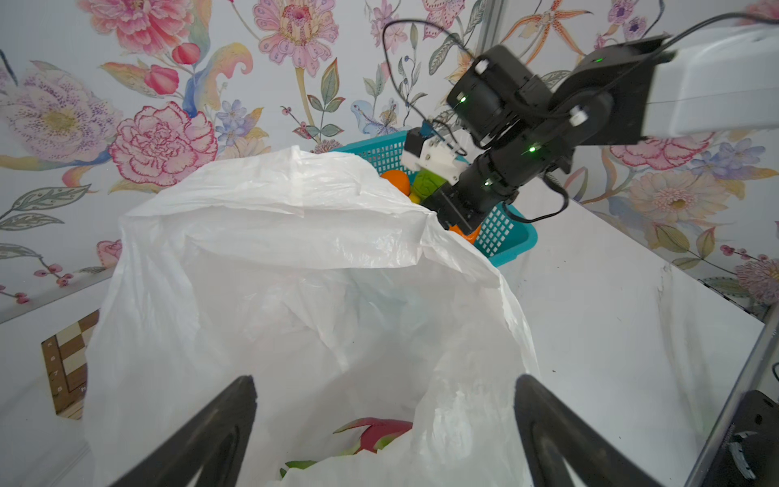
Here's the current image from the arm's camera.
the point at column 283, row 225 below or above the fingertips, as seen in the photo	above
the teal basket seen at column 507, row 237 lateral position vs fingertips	right 20.9 cm
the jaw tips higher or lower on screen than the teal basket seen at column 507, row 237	lower
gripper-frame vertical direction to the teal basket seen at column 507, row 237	down
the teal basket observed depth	45.9 cm
